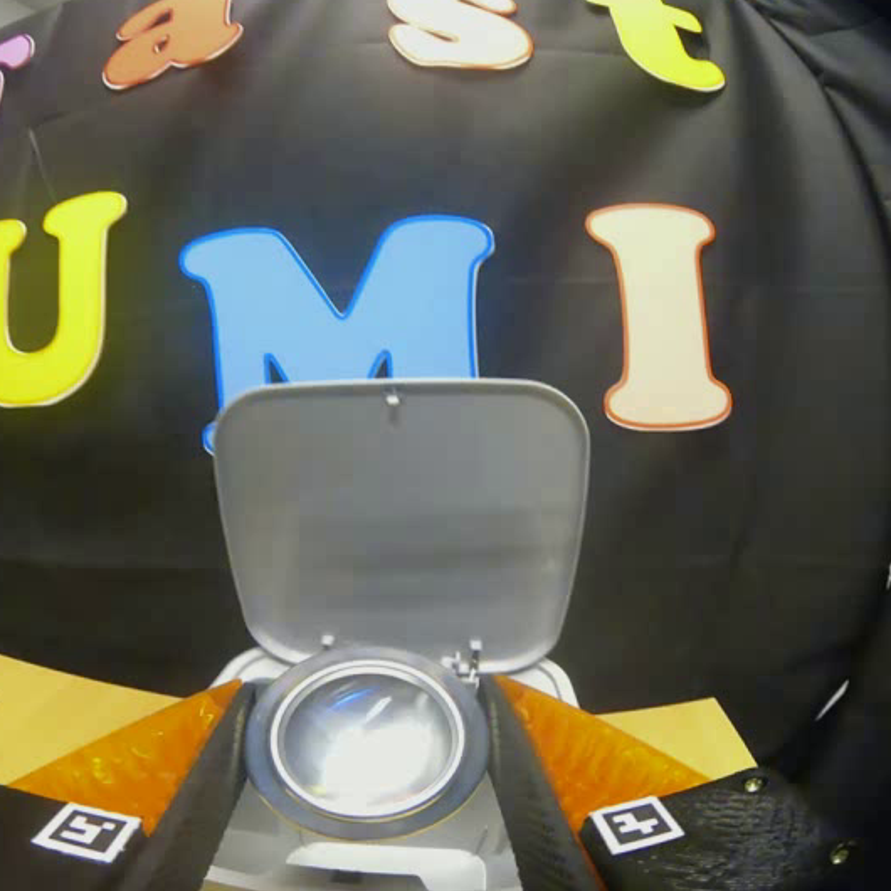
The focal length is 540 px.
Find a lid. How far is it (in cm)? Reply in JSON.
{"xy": [399, 483], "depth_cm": 27.2}
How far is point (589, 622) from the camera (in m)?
0.594
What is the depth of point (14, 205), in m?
0.521
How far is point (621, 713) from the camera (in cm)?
58.4
